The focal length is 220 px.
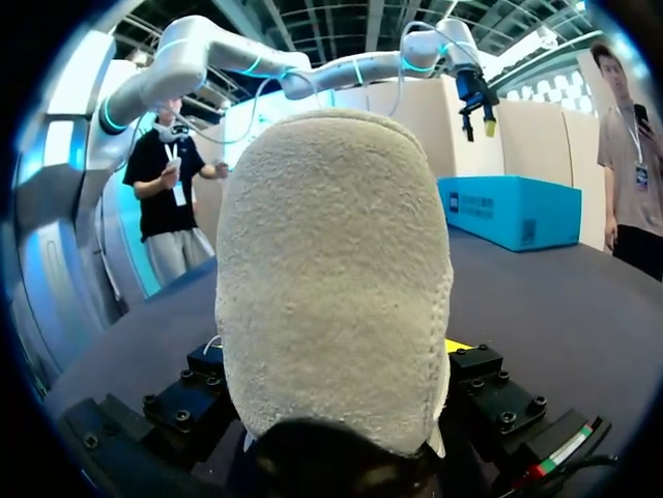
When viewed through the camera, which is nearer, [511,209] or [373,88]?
[511,209]

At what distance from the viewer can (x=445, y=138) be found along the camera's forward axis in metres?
1.391

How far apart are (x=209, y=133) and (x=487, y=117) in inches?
100.95

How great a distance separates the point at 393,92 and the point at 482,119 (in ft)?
2.744

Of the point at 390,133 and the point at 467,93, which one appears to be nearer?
the point at 390,133

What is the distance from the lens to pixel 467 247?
37.2cm

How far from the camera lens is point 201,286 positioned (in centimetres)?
28.4

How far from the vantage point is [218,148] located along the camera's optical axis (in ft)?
5.748

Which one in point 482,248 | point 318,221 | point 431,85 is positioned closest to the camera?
point 318,221

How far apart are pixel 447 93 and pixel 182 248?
209.0 cm

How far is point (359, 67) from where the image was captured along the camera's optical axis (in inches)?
18.02

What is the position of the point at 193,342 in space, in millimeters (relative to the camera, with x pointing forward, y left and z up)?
(156, 143, -82)

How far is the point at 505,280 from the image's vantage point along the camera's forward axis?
8.93 inches

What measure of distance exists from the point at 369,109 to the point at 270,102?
0.860 meters

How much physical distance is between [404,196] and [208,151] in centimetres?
251.5

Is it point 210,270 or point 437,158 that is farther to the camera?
point 437,158

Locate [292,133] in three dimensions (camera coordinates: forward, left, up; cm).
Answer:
(5.2, 1.5, 3.4)

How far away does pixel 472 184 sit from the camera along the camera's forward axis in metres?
0.435

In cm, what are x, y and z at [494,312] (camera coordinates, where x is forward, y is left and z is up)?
(17.0, -14.4, -5.5)

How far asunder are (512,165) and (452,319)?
2253 mm

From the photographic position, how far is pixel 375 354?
0.045 meters

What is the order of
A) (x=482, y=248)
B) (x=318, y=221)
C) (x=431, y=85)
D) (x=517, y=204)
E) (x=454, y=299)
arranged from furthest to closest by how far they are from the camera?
(x=431, y=85)
(x=482, y=248)
(x=517, y=204)
(x=454, y=299)
(x=318, y=221)

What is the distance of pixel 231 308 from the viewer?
53mm
